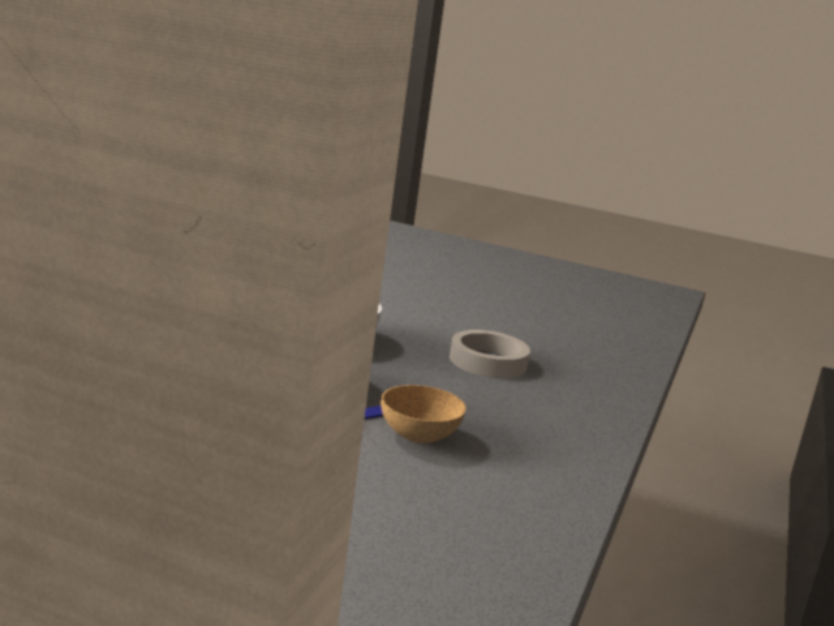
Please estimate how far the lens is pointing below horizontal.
19°
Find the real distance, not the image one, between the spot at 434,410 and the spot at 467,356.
16.7 cm
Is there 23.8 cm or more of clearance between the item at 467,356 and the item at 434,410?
no
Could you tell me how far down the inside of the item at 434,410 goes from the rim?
3.5 cm
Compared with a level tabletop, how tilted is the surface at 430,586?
0°
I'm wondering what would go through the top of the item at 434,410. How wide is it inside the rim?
8.1 cm
